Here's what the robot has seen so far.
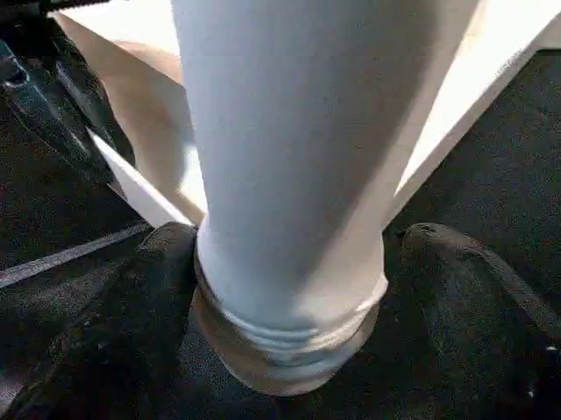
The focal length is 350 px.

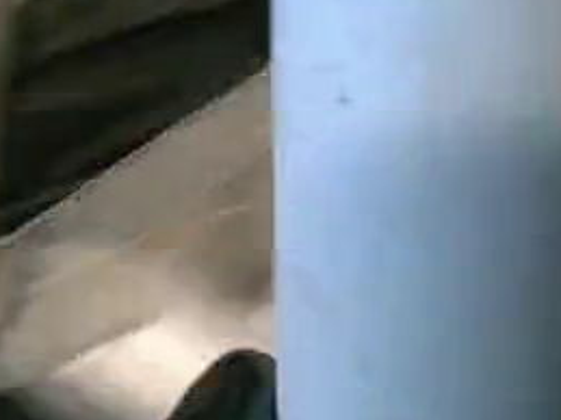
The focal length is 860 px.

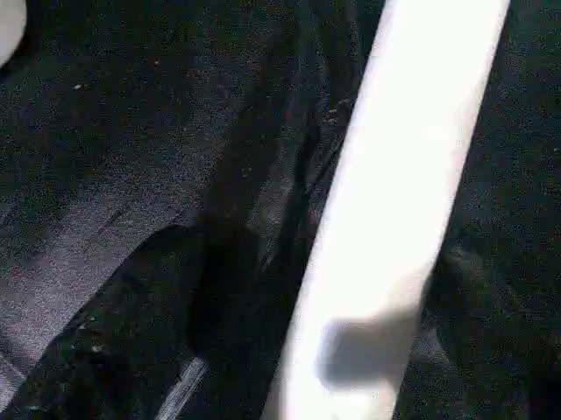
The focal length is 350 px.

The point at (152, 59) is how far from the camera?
By my estimate, the point at (152, 59) is 13.0cm from the camera.
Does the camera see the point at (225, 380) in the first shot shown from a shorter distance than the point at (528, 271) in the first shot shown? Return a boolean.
True
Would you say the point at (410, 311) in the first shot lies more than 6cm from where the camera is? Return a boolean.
True
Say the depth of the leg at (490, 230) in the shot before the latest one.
From the lens, the leg at (490, 230) in the shot before the latest one is about 6.6cm away.
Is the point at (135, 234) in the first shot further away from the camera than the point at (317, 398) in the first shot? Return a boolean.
True
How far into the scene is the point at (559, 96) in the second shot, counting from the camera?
Seen from the camera, the point at (559, 96) in the second shot lies at a depth of 6.3cm.
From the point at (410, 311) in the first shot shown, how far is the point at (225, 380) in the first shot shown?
The point at (225, 380) in the first shot shown lies at a distance from the point at (410, 311) in the first shot shown of about 8.0cm.
